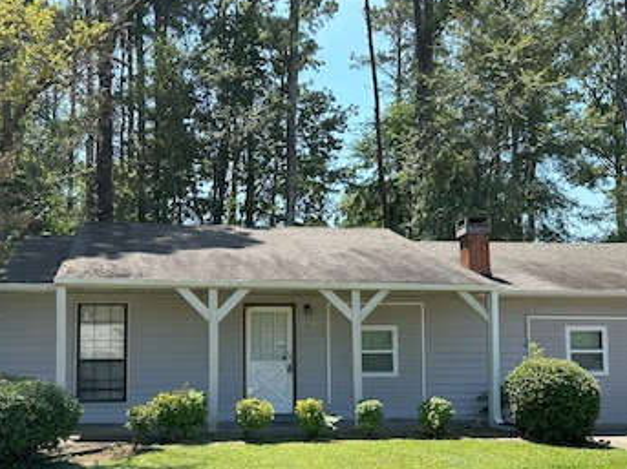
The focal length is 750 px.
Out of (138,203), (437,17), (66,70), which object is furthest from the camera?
(437,17)

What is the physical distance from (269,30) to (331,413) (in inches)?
670

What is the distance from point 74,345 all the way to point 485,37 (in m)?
19.4

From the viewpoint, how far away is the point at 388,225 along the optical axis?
28270 mm

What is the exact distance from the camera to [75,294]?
1300 cm

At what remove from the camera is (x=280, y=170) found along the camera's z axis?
28.3 m

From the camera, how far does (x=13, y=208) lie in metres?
12.2

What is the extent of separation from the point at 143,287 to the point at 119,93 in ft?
45.1

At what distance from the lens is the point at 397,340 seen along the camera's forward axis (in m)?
14.3

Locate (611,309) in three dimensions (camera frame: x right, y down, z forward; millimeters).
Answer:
(5759, 1486, 14929)

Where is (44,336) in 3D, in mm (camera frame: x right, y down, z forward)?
(-4753, 1803, 12848)

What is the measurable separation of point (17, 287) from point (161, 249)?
108 inches

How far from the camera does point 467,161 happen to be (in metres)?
26.1

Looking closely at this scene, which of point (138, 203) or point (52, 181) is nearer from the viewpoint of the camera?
point (52, 181)

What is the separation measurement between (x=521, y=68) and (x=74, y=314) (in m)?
18.7

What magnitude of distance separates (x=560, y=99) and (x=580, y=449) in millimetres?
18031

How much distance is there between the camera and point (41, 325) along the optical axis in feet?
42.2

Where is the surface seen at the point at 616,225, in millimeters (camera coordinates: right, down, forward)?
(10524, -248, 27117)

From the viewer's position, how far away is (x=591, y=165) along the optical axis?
27293 mm

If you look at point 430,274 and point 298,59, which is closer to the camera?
point 430,274

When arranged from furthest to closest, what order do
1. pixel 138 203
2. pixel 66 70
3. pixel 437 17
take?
pixel 437 17
pixel 138 203
pixel 66 70

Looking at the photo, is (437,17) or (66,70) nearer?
(66,70)

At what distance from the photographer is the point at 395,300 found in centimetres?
1427
